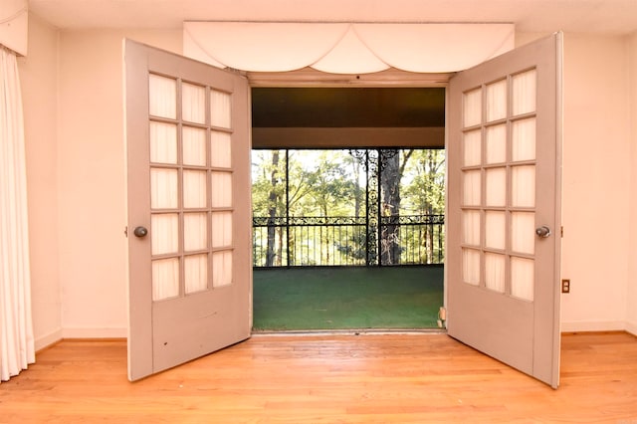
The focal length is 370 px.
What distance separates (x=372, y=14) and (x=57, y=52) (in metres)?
2.41

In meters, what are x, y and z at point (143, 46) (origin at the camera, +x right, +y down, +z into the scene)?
(-1.06, -1.01, 2.23)

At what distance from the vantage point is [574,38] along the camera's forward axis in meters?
2.93

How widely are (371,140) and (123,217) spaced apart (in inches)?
177

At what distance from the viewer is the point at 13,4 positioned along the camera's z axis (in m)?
2.31

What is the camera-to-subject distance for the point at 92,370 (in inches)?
93.7

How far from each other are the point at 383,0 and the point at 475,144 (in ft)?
3.86

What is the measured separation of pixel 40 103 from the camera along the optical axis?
2.67 meters

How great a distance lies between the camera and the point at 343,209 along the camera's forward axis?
23.5 feet

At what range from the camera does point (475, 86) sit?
2.62m

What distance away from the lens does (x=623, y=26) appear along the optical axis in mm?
2799

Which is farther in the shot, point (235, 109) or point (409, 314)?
point (409, 314)

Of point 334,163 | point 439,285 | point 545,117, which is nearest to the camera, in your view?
point 545,117

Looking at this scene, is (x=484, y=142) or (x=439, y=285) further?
(x=439, y=285)

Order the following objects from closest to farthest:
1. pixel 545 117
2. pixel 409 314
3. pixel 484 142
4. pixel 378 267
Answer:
pixel 545 117, pixel 484 142, pixel 409 314, pixel 378 267

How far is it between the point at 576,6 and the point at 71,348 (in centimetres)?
435

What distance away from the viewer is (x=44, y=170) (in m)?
2.72

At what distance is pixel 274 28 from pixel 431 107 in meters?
3.29

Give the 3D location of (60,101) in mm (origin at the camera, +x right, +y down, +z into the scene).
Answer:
(-1997, -858, 2842)

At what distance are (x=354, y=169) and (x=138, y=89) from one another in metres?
5.21

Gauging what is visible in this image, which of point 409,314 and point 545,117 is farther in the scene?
point 409,314

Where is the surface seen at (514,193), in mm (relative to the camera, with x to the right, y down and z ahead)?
(1275, -120, 2396)

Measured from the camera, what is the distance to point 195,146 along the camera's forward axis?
2.53 metres
